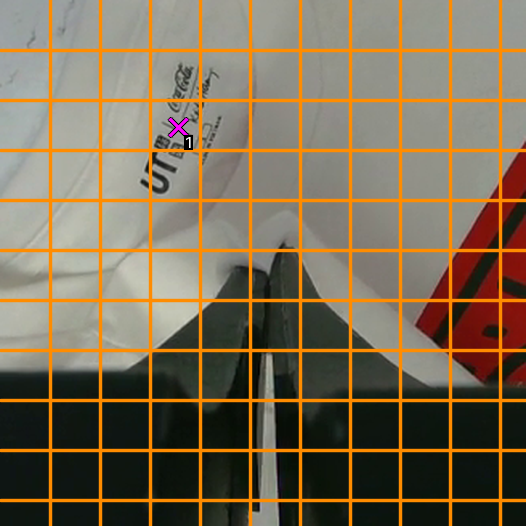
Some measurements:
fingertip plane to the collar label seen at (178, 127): 3.0 in
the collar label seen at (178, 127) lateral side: left
